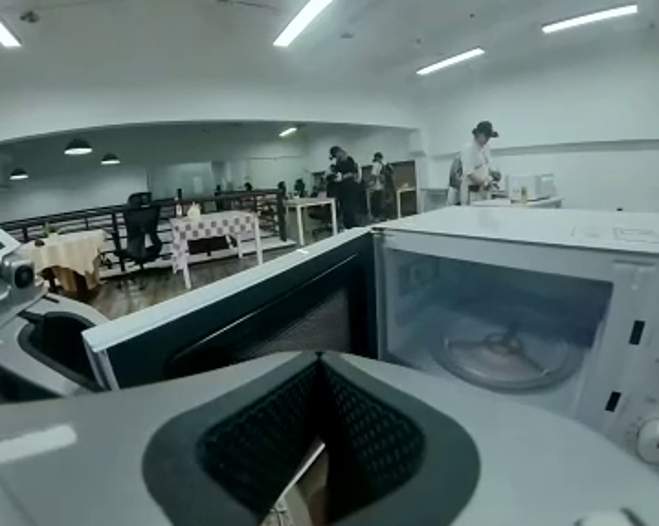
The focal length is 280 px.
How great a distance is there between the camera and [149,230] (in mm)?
2974

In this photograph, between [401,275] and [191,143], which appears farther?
[191,143]

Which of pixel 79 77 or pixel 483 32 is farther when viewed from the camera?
pixel 483 32

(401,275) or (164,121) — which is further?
(164,121)

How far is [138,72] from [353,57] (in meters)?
3.64

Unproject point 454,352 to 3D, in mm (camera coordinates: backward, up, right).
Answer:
(-425, -148, 198)

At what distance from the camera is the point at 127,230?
9.238 ft

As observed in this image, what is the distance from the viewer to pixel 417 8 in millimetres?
2785

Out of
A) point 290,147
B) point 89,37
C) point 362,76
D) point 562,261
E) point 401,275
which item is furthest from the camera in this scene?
point 290,147

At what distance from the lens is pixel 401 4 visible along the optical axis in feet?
8.93

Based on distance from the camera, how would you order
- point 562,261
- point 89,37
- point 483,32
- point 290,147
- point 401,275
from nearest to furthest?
point 562,261 < point 401,275 < point 89,37 < point 483,32 < point 290,147

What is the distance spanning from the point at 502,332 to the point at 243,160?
5486 millimetres

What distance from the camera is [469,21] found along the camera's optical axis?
2.96 meters

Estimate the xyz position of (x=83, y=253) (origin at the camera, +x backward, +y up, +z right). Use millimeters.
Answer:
(-2329, 6, -2541)

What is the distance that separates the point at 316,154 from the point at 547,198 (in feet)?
14.26

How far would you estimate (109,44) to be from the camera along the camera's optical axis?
8.081ft

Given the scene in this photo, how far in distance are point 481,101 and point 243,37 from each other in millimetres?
4402

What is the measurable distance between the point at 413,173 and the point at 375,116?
67.08 inches

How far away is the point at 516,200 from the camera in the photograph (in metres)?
2.30

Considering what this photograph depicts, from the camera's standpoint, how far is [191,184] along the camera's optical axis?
483.8 cm

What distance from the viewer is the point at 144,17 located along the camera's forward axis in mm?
2371

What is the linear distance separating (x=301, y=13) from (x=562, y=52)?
13.802ft

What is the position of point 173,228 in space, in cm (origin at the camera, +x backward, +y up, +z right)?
(-272.5, 33.6, -167.0)
